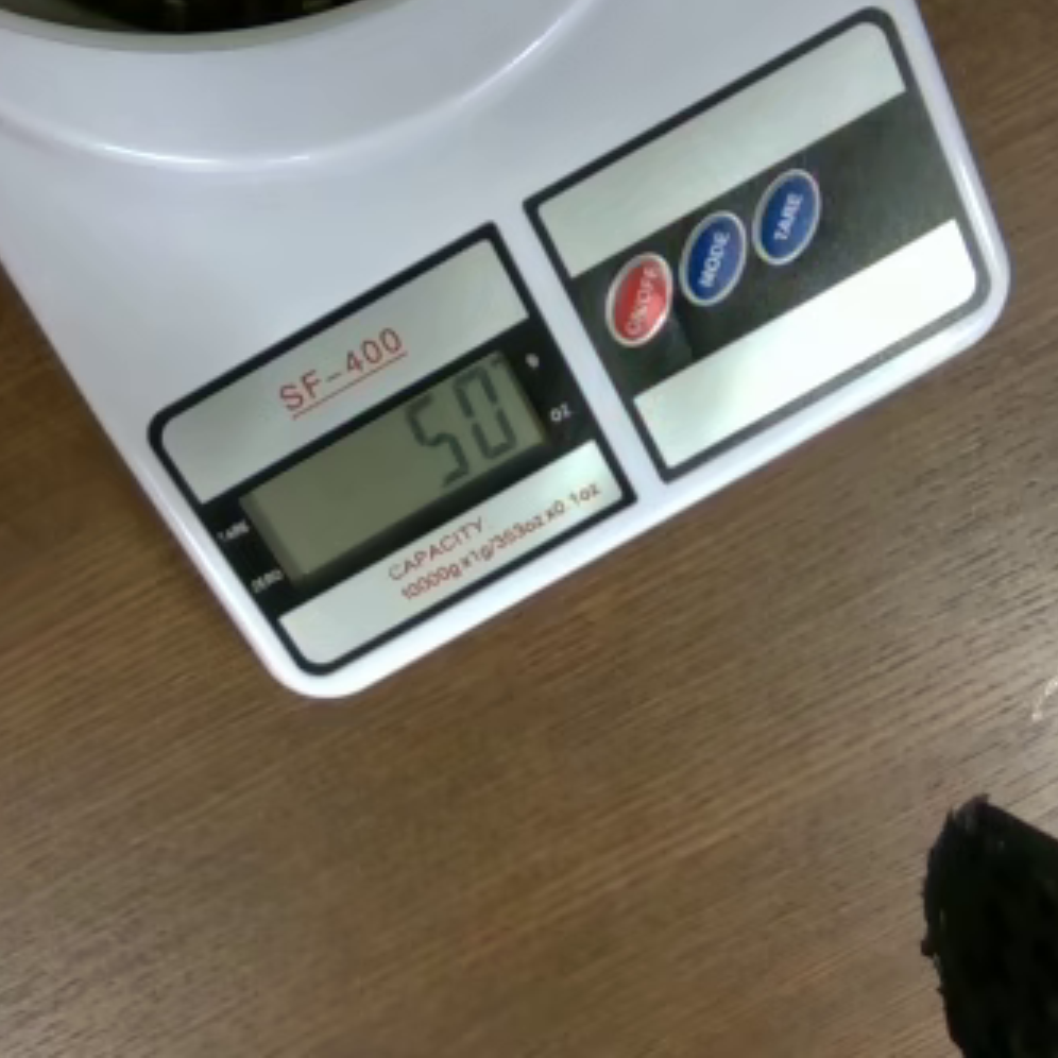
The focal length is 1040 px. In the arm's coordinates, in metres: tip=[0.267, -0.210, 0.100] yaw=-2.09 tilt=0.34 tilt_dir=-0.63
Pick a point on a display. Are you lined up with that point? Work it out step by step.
Display: at (415, 501)
Spot straight below the gripper: (438, 613)
Gap right in the image: about -0.004 m
Gap up in the image: about 0.021 m
Image right, in the arm's axes = (cos(yaw), sin(yaw)) = (cos(-2.09), sin(-2.09)) = (-0.496, -0.868)
Image up, in the arm's axes = (-sin(yaw), cos(yaw)) = (0.868, -0.496)
Move = gap right * image right + gap up * image up = -0.004 * (-0.496, -0.868) + 0.021 * (0.868, -0.496) = (0.020, -0.007) m
Target = tip + move = (0.267, -0.210) + (0.020, -0.007) = (0.287, -0.217) m
Distance to move = sqrt(0.020^2 + (-0.007)^2) = 0.021 m
Lined up (within 0.02 m)? 0.021 >= 0.02, so no
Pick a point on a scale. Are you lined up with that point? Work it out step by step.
Scale: at (718, 326)
Spot straight below the gripper: (438, 613)
Gap right in the image: about 0.049 m
Gap up in the image: about 0.052 m
Image right, in the arm's axes = (cos(yaw), sin(yaw)) = (cos(-2.09), sin(-2.09)) = (-0.496, -0.868)
Image up, in the arm's axes = (-sin(yaw), cos(yaw)) = (0.868, -0.496)
Move = gap right * image right + gap up * image up = 0.049 * (-0.496, -0.868) + 0.052 * (0.868, -0.496) = (0.021, -0.068) m
Target = tip + move = (0.267, -0.210) + (0.021, -0.068) = (0.288, -0.278) m
Distance to move = sqrt(0.021^2 + (-0.068)^2) = 0.071 m
Lined up (within 0.02 m)? 0.071 >= 0.02, so no
